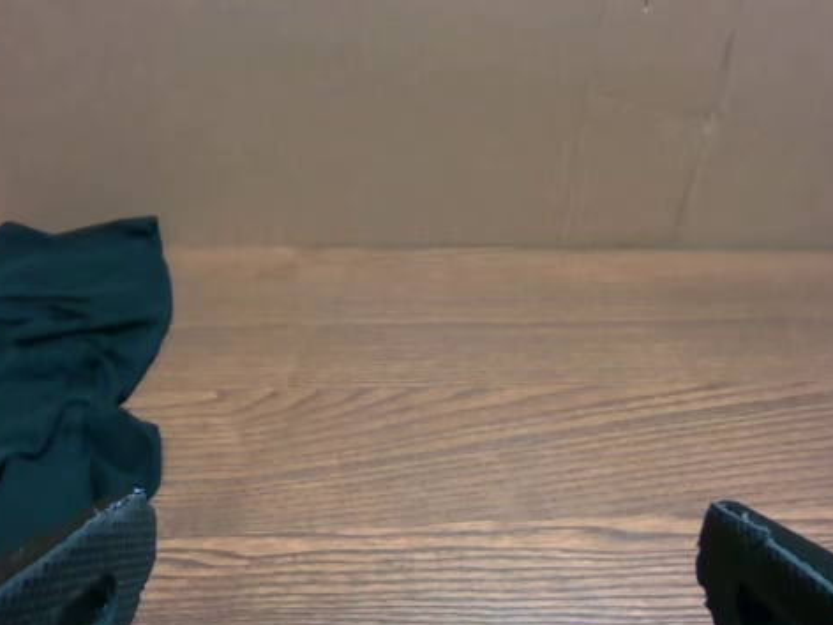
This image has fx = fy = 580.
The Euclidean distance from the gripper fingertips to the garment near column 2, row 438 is 30 cm.
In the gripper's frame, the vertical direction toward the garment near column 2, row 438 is down.
